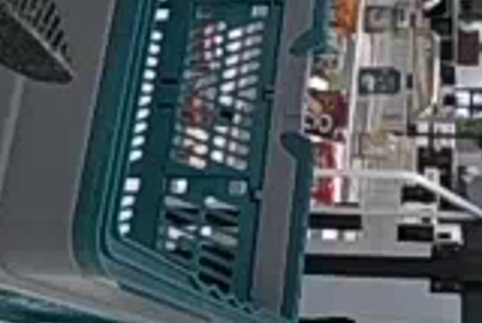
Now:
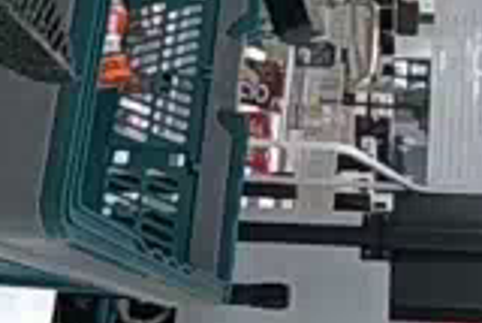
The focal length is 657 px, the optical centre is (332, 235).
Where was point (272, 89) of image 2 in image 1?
[335, 118]
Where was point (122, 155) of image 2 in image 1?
[179, 184]
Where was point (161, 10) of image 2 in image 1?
[221, 29]
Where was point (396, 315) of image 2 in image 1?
out of view
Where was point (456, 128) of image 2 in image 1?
out of view
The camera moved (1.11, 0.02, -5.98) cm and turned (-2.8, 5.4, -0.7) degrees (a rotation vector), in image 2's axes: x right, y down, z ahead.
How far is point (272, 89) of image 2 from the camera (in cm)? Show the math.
Match in image 1: (335, 118)
Lens distortion: small
Without the rotation = (335, 118) rotated by (2.8, -5.4, 0.7) degrees = (274, 84)
Disparity in y = 84 − 89 = -5 px, too small to triangulate
Depth by eye ≈ 178.2 cm
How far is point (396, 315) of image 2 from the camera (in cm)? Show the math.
Match in image 1: out of view, so can't triangulate
Depth by eye ≈ 162.8 cm
